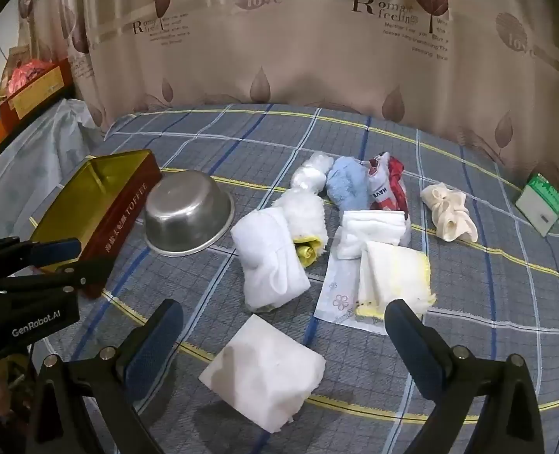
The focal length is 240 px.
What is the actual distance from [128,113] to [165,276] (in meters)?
0.66

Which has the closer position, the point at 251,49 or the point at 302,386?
the point at 302,386

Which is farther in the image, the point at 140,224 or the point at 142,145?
the point at 142,145

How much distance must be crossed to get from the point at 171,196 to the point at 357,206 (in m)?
0.21

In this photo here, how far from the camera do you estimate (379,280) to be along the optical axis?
0.19 meters

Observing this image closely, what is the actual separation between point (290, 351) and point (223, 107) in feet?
1.76

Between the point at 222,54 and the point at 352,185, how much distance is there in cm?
42.7

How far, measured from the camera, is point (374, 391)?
0.15 m

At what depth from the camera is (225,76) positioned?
0.47 meters

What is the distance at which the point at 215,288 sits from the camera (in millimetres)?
226

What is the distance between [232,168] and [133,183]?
151 millimetres

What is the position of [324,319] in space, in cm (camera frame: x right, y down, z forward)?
(3.9, 8.2, 19.9)

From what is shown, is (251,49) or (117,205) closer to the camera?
(117,205)

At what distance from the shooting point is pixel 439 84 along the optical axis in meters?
0.32

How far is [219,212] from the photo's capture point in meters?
0.28

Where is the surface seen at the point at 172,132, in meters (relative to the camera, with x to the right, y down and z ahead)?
(-0.238, -0.210, 0.462)

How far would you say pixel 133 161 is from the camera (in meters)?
0.35

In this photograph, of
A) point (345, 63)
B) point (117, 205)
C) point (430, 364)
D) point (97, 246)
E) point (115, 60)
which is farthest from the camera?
point (115, 60)

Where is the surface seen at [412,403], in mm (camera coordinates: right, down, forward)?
(114, 152, 141)

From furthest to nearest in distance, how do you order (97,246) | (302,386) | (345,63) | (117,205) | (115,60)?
(115,60) > (345,63) > (117,205) > (97,246) > (302,386)

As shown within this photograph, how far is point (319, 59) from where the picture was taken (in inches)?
14.96

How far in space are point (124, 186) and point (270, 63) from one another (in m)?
0.37

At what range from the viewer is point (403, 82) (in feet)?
1.16
